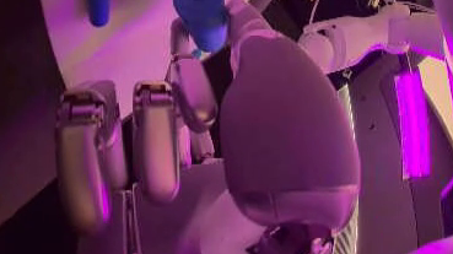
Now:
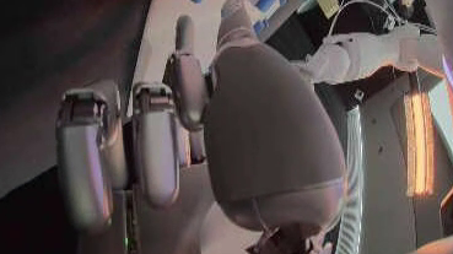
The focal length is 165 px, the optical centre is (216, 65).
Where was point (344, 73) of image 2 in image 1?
[329, 63]
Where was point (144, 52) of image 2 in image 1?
[74, 88]
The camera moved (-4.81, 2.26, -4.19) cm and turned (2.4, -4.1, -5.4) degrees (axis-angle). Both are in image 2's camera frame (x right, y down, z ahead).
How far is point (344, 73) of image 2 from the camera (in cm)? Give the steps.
In image 1: (329, 63)
Lens distortion: too large to triangulate
Depth by eye ≈ 36.4 cm
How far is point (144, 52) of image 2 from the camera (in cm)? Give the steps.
In image 1: (74, 88)
Lens distortion: too large to triangulate
Depth by eye ≈ 17.3 cm
